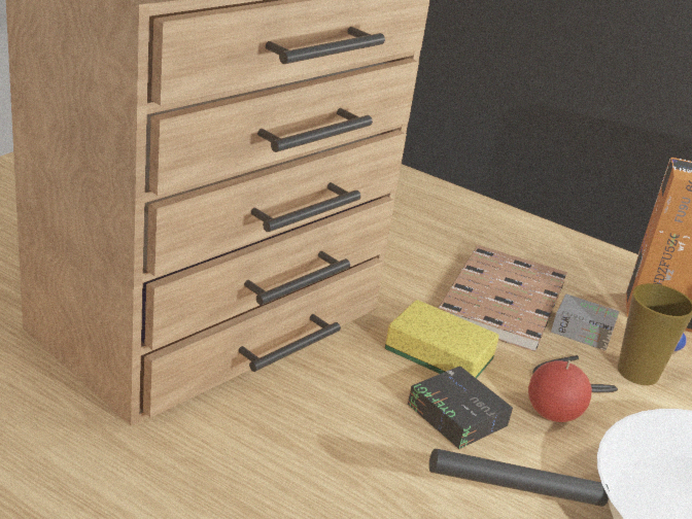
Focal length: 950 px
Question: i need the depth for the cup @ [653, 332]
No need to be exact. Say it as you would aloud.
Answer: One thousand sixty-four millimetres

Question: i need the depth for the sponge @ [441, 340]
No need to be exact. Say it as you would aloud.
Answer: One thousand seventy-one millimetres

Question: i need the depth for the book @ [506, 296]
No need to be exact. Say it as you would aloud.
Answer: One thousand two hundred eight millimetres

Question: i need the depth for the surface at [50, 157]
No need to be exact. Say it as you would aloud.
Answer: Eight hundred ninety-two millimetres

